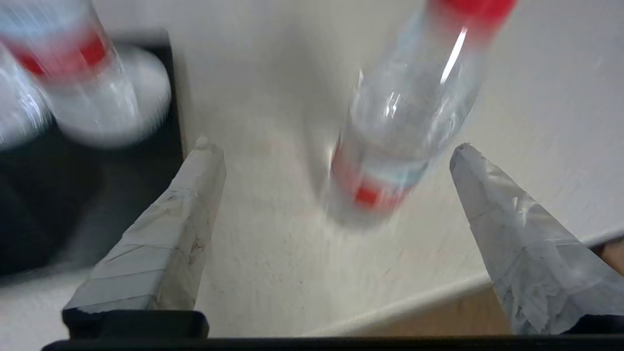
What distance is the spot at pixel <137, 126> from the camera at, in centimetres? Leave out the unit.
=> 29.0
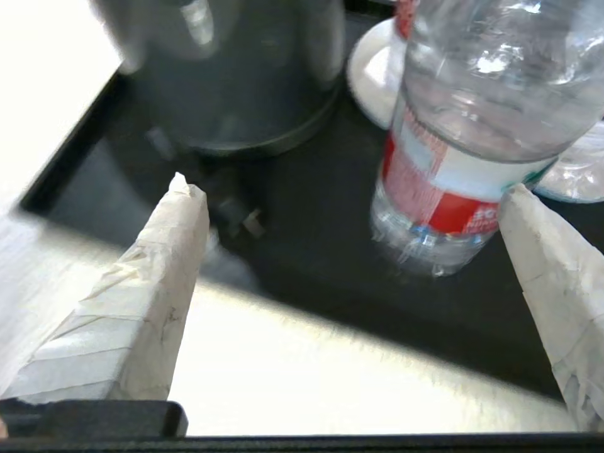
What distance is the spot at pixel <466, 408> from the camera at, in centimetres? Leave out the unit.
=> 20.1
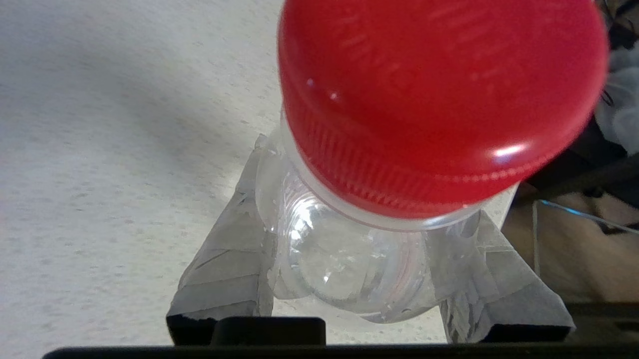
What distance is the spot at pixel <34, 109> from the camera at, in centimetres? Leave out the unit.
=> 22.5
